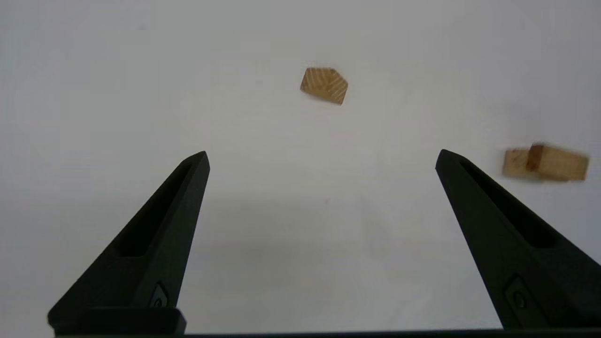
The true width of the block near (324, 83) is 3.1 cm.
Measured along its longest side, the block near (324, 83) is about 4.7 cm.
